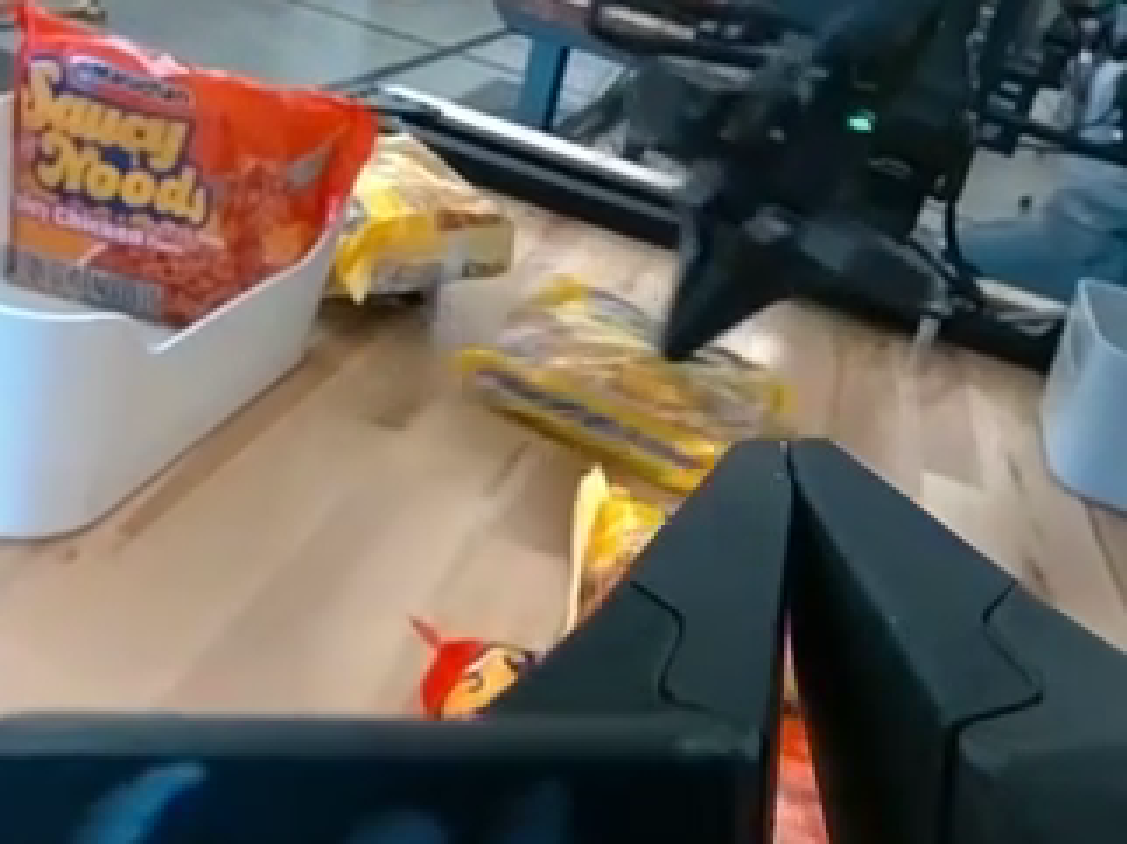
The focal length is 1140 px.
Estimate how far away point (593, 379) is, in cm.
51.1
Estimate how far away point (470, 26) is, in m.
5.293
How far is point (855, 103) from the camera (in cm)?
45.9
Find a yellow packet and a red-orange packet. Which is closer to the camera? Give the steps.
Yellow packet: at (425, 239), depth ≈ 51.8 cm
Red-orange packet: at (183, 166), depth ≈ 44.2 cm
Compare the depths: 44.2 < 51.8
Answer: red-orange packet
